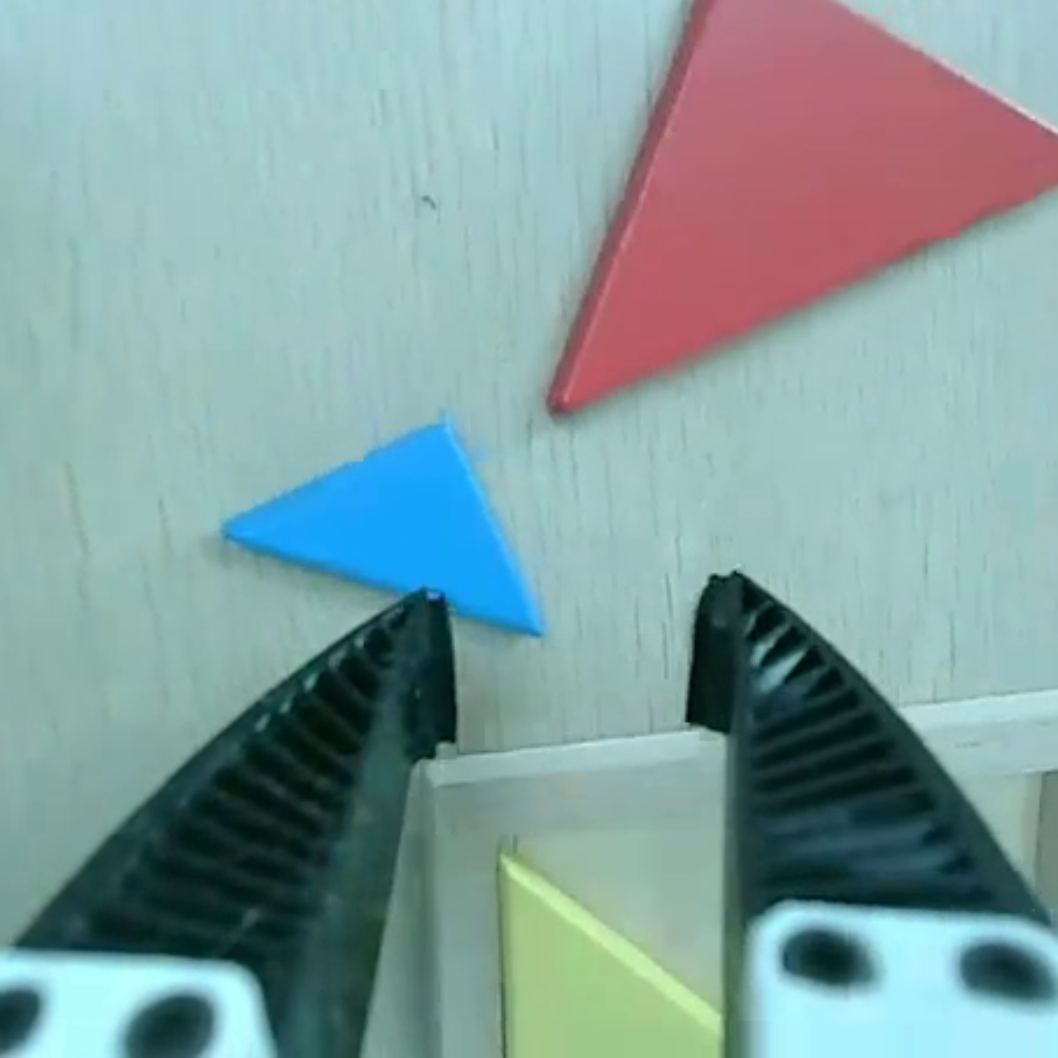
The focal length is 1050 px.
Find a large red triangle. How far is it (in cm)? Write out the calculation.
Pixel: (795, 185)
Edge pixels: (691, 3), (828, 294)
Span in pixels = sqrt((828 - 691)^2 + (294 - 3)^2) = 322 px
True span: about 4.7 cm
Depth = focal length * true span / span in pixels = 1050 * 4.7 / 322 = 15.3 cm
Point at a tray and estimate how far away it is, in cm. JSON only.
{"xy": [1000, 739], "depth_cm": 18.9}
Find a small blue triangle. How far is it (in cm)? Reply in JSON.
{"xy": [390, 525], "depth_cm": 14.8}
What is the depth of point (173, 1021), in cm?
7.3
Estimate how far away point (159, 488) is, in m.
0.147
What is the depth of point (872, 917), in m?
0.079
